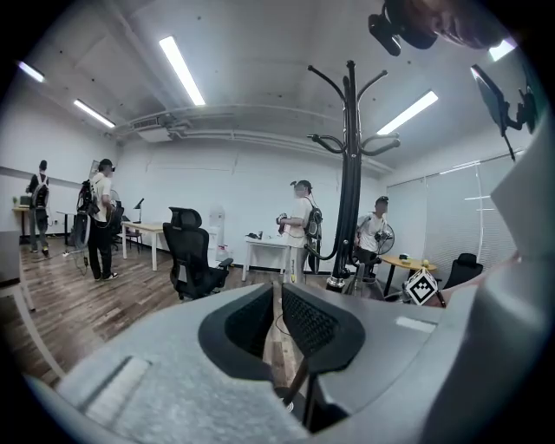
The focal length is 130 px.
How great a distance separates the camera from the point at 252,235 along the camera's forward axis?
263.5cm

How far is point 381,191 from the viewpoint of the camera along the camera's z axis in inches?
120.61

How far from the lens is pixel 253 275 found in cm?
259.5

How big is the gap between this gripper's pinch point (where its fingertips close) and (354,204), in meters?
0.326

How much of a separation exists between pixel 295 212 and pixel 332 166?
2241 mm

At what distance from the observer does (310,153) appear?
3.069 metres

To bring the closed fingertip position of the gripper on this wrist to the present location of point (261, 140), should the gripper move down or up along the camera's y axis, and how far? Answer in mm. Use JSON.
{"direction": "up", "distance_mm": 1762}

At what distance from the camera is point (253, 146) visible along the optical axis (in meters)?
2.956

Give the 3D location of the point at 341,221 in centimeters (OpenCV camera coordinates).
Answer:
(18.6, 0.5, 35.8)

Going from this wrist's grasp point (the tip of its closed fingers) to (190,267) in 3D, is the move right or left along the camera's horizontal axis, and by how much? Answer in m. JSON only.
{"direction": "left", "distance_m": 0.860}

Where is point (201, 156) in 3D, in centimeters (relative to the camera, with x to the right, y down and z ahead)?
(-189.2, -159.4, 282.7)

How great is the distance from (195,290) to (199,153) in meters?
3.180

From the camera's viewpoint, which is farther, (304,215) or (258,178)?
(258,178)

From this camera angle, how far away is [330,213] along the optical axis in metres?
3.099

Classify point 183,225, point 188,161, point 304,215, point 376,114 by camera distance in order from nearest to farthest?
point 183,225, point 304,215, point 376,114, point 188,161

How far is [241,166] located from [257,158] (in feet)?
1.439

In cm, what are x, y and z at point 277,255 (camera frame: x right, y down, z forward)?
(1.7, 82.4, 297.3)

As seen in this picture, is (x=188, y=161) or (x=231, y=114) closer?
(x=231, y=114)

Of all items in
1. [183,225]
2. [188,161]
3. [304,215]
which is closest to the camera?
[183,225]

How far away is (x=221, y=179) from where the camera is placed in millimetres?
2870

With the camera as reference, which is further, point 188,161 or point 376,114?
point 188,161

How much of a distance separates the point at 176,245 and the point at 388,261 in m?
2.862

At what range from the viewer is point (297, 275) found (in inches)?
65.72

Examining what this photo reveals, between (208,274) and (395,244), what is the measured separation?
140.25 inches

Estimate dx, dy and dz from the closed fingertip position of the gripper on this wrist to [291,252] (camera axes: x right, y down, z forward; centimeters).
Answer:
(18.9, 39.0, 161.7)

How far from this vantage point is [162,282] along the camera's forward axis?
165.7 cm

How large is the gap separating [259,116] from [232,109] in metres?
0.638
